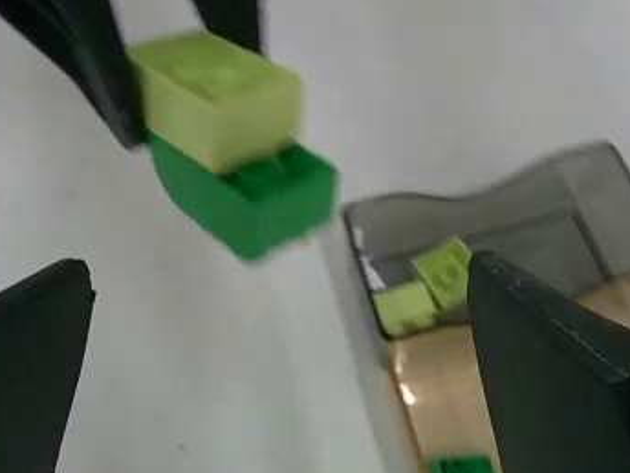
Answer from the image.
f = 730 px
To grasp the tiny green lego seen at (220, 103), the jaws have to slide left.
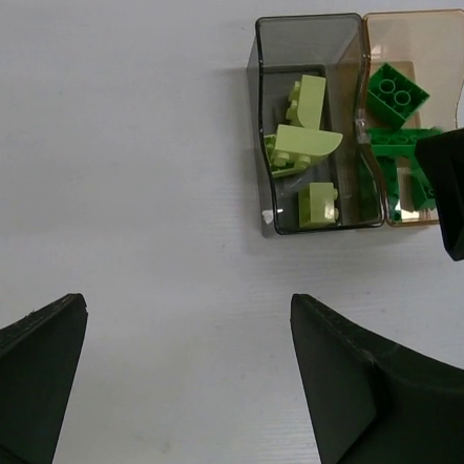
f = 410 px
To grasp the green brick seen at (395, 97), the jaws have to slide right.
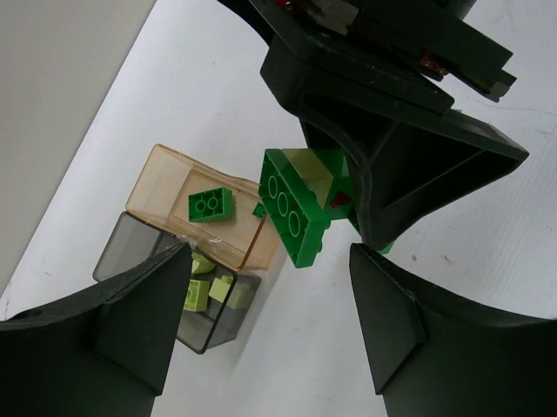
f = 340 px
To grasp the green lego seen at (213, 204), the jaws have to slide left.
